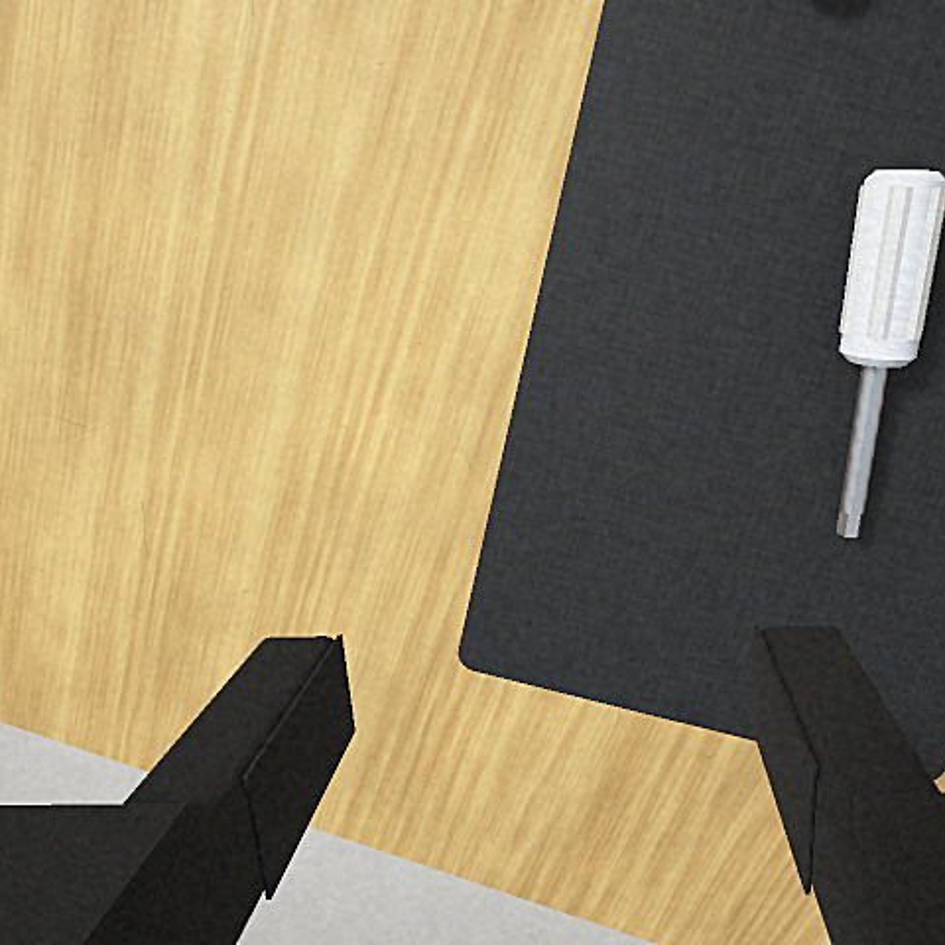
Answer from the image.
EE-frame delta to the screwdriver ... 102 mm to the right, 48 mm up and 150 mm forward
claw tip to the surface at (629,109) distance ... 210 mm
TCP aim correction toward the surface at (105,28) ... 163 mm to the left and 139 mm up
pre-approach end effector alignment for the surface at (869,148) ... 99 mm to the right and 99 mm up
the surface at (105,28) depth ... 264 mm
